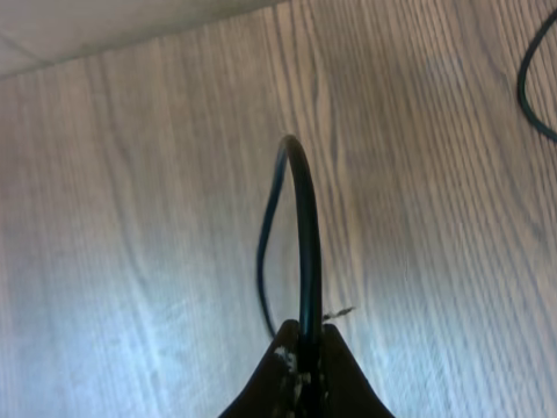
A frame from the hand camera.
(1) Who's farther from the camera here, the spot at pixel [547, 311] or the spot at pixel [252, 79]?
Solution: The spot at pixel [252, 79].
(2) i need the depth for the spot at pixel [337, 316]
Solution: 26.3 centimetres.
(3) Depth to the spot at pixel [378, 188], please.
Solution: 26.2 centimetres.
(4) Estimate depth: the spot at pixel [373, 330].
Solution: 25.7 centimetres.
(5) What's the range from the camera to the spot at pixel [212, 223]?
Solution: 28.9 centimetres.
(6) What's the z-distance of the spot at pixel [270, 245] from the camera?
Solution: 27.7 centimetres.
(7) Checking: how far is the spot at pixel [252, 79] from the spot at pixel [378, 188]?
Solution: 12.6 centimetres.
